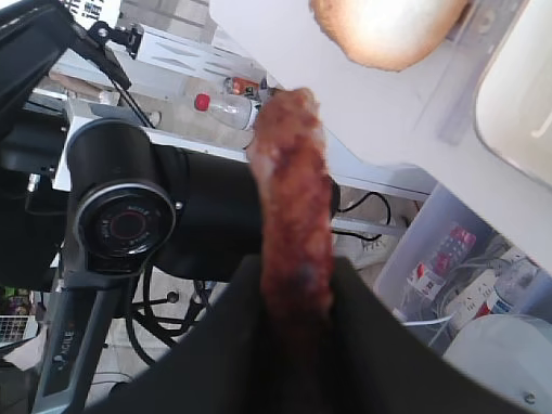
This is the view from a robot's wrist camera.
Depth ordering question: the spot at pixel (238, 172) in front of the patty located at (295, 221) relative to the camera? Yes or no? No
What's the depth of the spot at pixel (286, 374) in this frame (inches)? Around 3.8in
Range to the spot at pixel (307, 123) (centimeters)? Around 9.9cm
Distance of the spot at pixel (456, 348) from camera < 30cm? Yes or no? No
